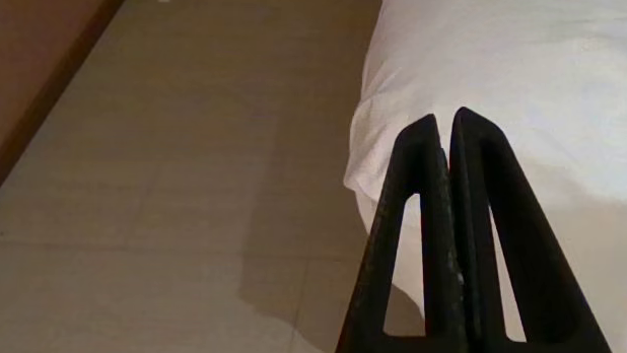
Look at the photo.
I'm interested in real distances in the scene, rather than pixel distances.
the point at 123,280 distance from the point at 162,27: 63.9 cm
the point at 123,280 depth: 104.2 cm
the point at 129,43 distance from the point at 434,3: 108.9 cm
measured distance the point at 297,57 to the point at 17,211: 57.8 cm
